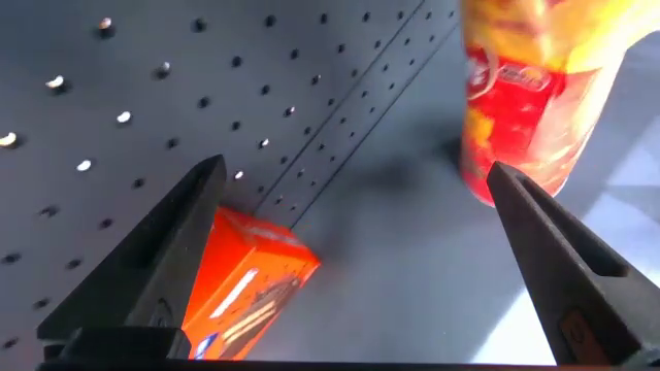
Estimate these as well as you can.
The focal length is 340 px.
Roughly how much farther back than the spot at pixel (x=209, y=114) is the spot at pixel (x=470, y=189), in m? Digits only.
0.072
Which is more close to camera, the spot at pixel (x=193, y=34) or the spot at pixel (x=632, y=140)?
spot at pixel (x=193, y=34)
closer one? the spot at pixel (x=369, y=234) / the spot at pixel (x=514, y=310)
spot at pixel (x=514, y=310)
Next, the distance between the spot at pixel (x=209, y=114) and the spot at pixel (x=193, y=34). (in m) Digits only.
0.039
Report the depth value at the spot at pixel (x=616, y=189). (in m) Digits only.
0.209
